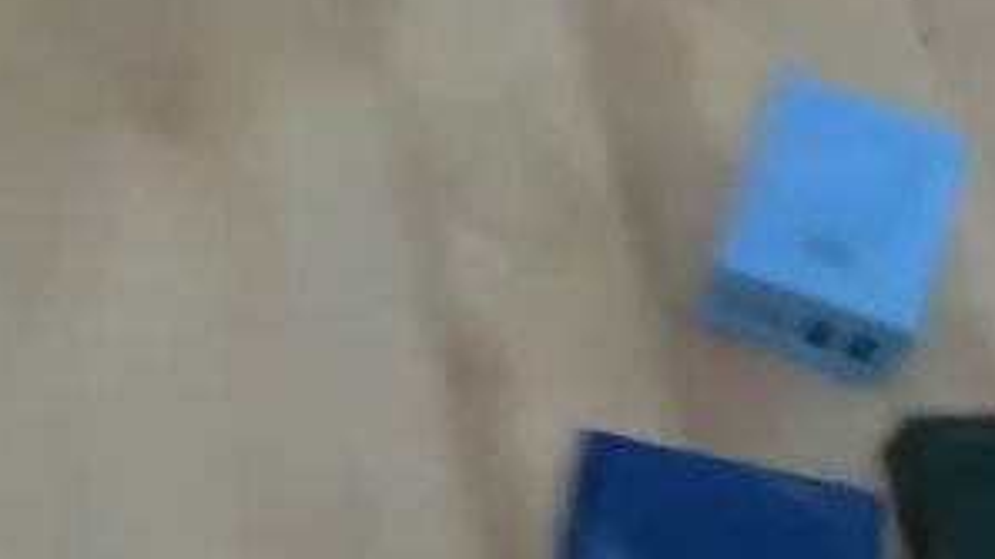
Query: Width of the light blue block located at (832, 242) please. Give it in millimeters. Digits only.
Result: 45
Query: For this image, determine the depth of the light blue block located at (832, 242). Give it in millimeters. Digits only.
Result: 225
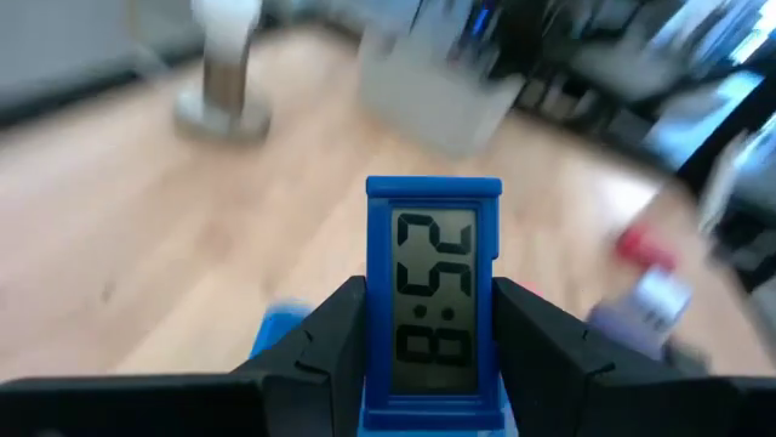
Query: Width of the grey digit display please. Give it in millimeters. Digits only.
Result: 20
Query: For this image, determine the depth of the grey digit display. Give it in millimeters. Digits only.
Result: 99
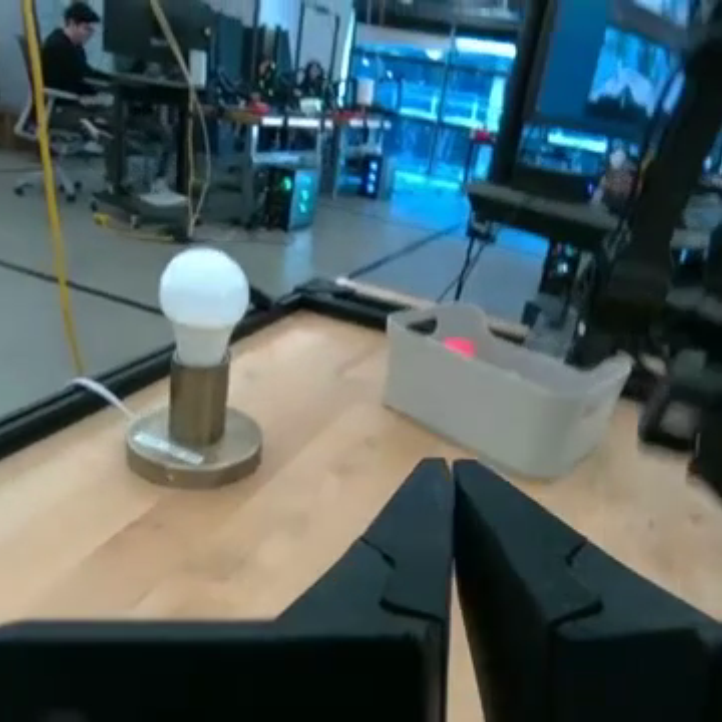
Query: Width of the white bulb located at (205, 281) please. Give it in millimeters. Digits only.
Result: 54
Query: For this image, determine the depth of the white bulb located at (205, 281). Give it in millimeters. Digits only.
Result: 418
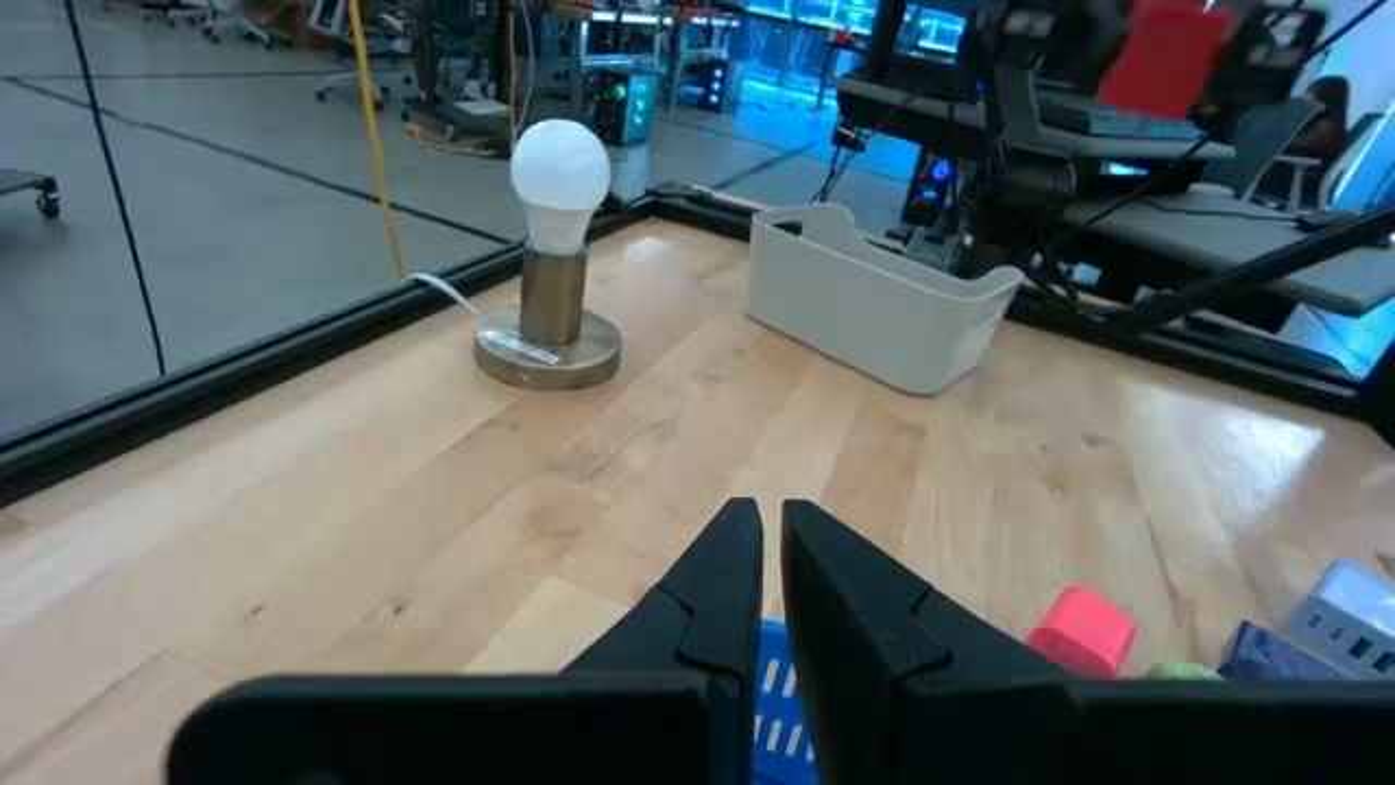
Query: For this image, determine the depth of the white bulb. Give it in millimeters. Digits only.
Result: 402
